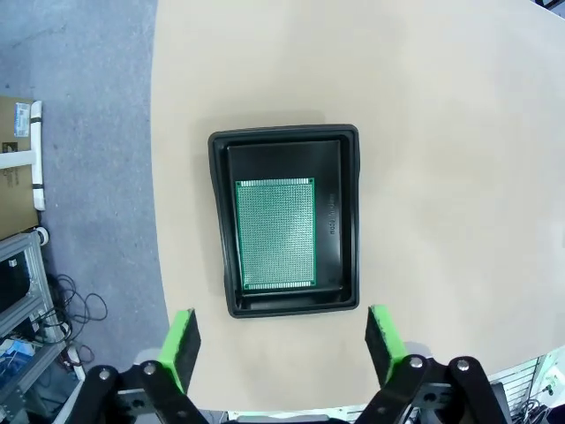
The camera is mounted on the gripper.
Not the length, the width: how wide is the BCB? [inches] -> 3.2 inches
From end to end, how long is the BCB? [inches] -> 4.6 inches
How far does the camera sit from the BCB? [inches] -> 12.9 inches
